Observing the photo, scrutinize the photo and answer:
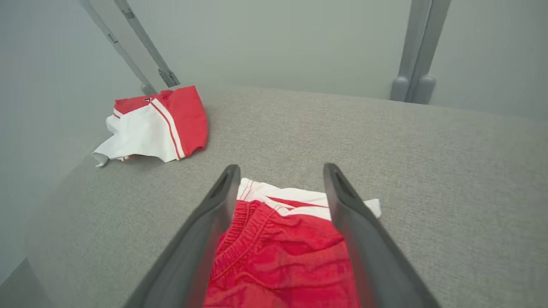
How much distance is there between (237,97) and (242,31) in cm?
35.7

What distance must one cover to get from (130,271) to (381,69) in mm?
668

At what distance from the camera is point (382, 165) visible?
24.2 cm

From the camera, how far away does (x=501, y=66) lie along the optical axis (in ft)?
1.408

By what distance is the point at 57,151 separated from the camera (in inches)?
24.96

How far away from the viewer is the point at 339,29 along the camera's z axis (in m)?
0.516

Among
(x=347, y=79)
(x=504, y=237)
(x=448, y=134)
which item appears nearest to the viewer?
(x=504, y=237)

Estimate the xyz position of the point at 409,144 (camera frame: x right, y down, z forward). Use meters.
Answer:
(0.164, -0.032, 0.253)

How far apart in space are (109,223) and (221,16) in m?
0.632

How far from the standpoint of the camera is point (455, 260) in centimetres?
17.1

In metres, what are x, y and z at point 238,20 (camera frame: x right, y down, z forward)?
(-0.106, -0.440, 0.605)

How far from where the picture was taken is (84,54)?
65.5 cm

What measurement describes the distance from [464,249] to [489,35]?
19.54 inches

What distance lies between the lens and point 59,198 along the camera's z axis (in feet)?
1.189

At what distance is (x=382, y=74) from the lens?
554 mm

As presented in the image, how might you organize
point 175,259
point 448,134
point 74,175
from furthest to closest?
point 74,175 → point 448,134 → point 175,259

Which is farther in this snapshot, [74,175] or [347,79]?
[347,79]

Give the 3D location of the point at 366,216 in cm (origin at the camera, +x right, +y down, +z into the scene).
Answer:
(3.4, 1.7, 7.8)

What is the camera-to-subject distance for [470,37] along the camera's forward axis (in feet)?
1.376

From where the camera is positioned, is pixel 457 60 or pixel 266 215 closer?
pixel 266 215

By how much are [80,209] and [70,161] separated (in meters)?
0.505

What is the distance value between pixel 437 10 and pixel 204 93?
1.689 feet
